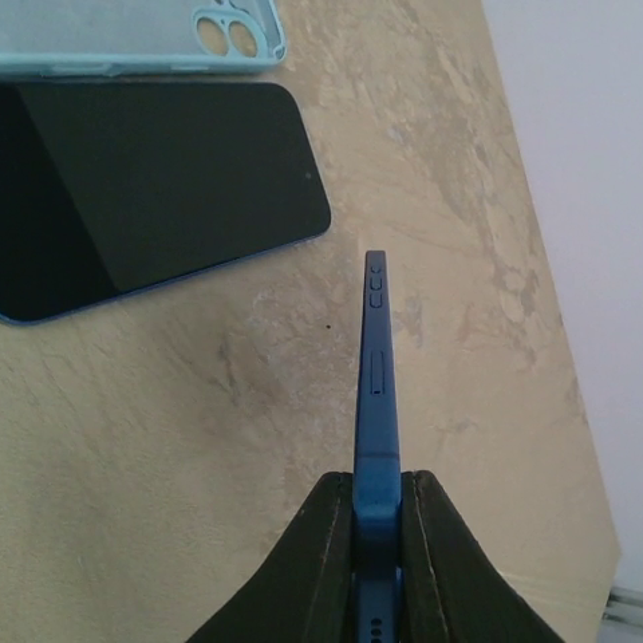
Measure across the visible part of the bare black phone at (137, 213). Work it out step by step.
Physical size ≈ 7.4 cm
Endpoints: (137, 83), (137, 291)
Size in pixels = 291 - 83 = 208 px
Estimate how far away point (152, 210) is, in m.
0.183
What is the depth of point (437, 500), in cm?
8.0
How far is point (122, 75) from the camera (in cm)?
18.3
